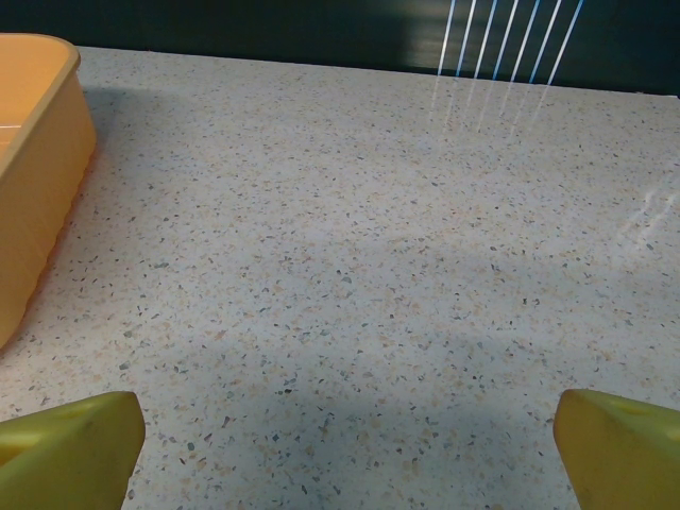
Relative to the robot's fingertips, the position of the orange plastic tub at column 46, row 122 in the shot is higher.
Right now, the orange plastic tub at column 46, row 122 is 22.0 cm from the gripper tips.
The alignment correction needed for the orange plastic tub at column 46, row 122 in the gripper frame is 15.4 cm left and 4.2 cm up.
